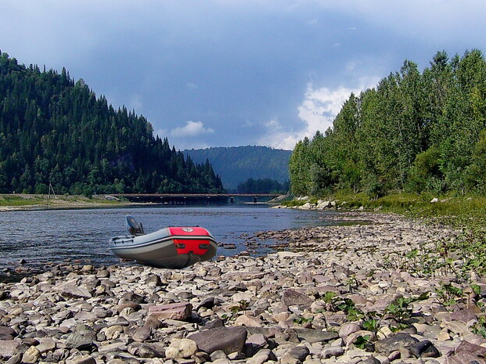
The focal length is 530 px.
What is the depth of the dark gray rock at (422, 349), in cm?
661.3
